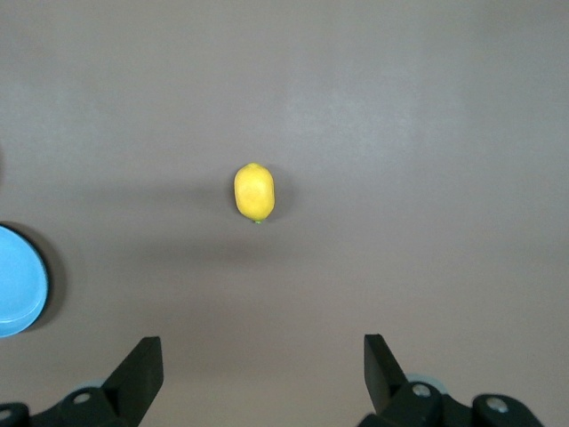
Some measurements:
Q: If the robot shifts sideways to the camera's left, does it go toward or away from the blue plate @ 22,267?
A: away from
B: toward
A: B
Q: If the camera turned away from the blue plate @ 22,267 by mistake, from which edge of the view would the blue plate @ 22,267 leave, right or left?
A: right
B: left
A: B
